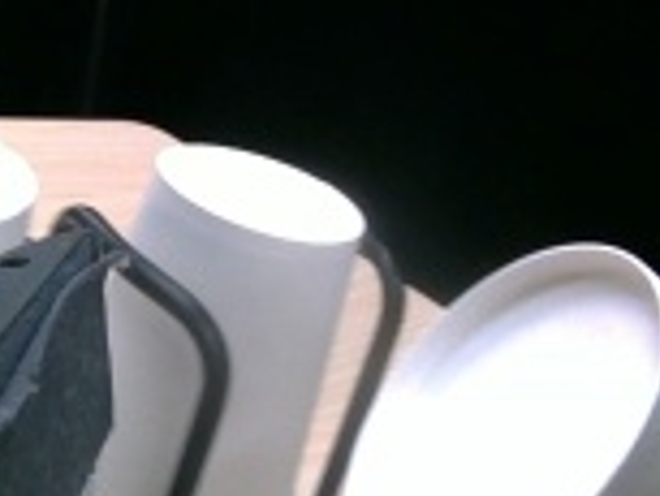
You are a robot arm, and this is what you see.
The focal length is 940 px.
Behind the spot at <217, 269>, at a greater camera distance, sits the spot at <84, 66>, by 140.1 cm.
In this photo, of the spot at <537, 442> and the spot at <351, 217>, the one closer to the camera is the spot at <537, 442>.
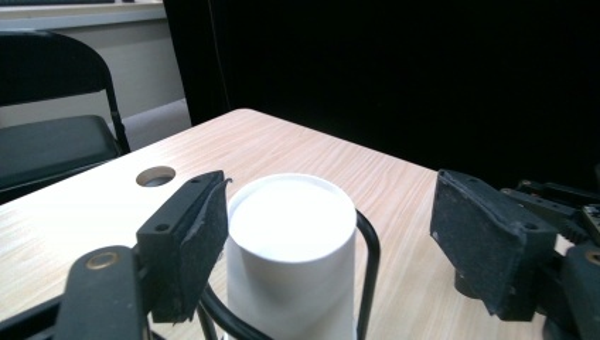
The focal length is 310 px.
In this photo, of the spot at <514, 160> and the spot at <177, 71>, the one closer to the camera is the spot at <514, 160>.
